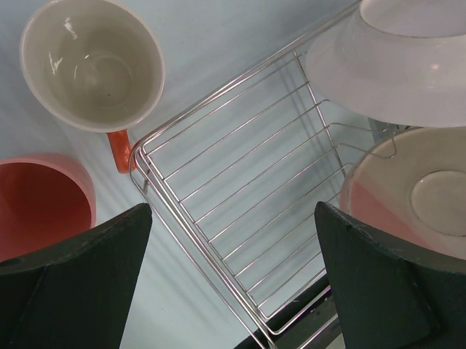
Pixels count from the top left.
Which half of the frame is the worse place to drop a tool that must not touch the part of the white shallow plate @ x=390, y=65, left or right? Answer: right
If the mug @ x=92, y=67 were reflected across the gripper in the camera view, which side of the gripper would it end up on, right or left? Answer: right
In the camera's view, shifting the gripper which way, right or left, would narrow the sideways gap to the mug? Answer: left
